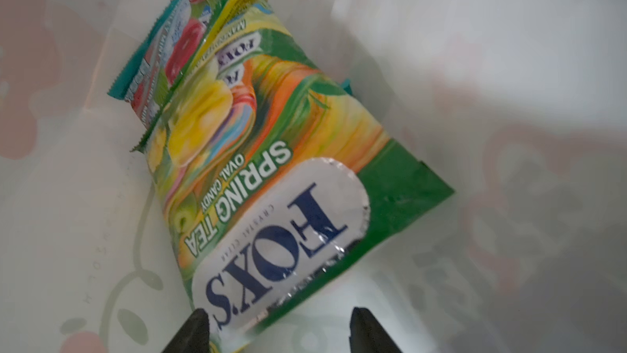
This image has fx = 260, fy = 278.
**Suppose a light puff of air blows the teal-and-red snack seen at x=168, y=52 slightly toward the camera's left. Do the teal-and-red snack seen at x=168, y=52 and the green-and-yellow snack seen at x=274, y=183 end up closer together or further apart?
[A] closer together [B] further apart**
B

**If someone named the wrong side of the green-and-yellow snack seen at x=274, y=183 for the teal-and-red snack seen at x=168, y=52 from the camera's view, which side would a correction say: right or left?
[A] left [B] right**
A

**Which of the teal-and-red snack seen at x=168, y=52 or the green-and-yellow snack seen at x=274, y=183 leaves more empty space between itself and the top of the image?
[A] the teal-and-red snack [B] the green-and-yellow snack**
B

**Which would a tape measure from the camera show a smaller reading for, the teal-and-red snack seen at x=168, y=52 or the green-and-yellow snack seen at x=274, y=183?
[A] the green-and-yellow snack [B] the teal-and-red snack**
A

